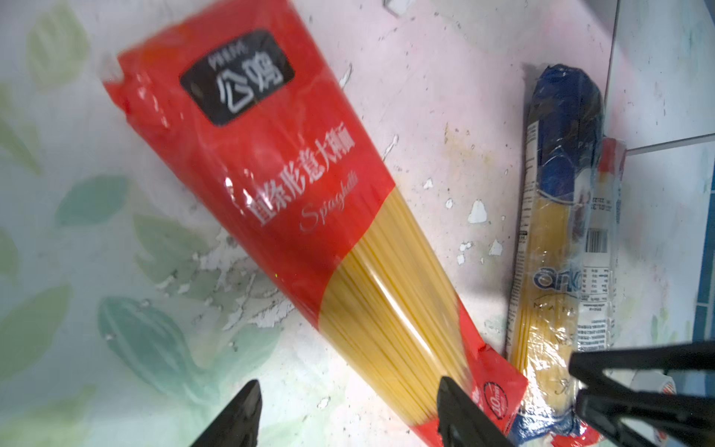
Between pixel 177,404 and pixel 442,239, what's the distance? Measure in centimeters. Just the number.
17.2
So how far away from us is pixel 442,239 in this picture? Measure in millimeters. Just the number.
178
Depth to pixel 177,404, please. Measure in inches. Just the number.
4.4
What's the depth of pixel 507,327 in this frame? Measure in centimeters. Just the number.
21.3
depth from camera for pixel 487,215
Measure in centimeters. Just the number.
19.7
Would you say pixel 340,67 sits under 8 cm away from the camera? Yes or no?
No.
